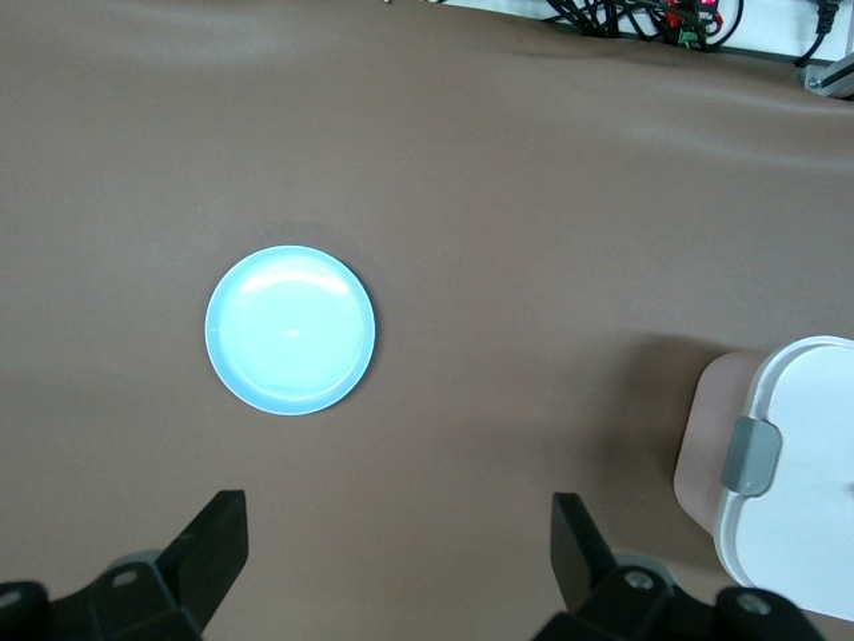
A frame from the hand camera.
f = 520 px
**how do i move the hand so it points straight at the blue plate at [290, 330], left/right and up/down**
Left 14.7cm; up 2.1cm.

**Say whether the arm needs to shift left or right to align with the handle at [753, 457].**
Right.

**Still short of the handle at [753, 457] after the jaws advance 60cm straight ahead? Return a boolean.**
False

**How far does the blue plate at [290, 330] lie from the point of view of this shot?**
57.5cm.

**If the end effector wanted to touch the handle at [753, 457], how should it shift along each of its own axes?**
Right 28.3cm; down 7.2cm; forward 26.6cm.

